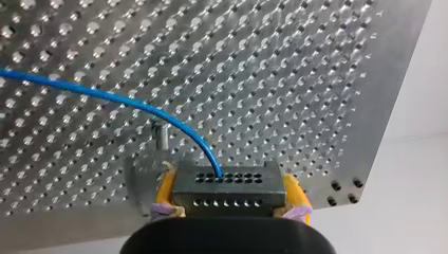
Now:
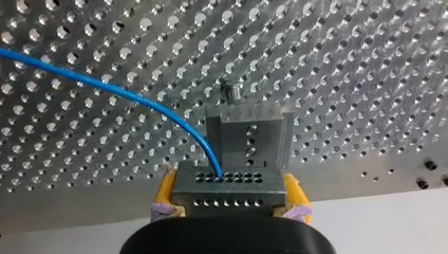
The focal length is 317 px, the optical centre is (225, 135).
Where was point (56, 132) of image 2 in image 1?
[17, 164]
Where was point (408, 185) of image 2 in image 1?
[320, 203]
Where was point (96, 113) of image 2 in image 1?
[57, 147]
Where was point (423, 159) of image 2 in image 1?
[330, 181]
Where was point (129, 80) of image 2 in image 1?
[88, 119]
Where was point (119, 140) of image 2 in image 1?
[79, 169]
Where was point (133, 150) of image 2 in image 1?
[91, 178]
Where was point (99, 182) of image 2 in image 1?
[59, 207]
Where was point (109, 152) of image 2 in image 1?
[68, 181]
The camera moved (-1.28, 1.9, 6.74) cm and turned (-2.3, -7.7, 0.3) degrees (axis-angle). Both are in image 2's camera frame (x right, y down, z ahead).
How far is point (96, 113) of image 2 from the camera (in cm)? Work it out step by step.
Match in image 1: (57, 147)
Lens distortion: small
With the camera's turn undone = (57, 147) rotated by (2.3, 7.7, -0.3) degrees = (108, 135)
Parallax in y = 135 − 113 = 22 px
Pixels from centre = 135 − 135 = 0 px
Depth = (focal length × move down − pixels from centre × move ahead) ÷ parallax = (317 × 1.9 − 0 × 6.74) ÷ 22 = (602.3 − 0) ÷ 22 = 602.3 ÷ 22 = 27.4 cm
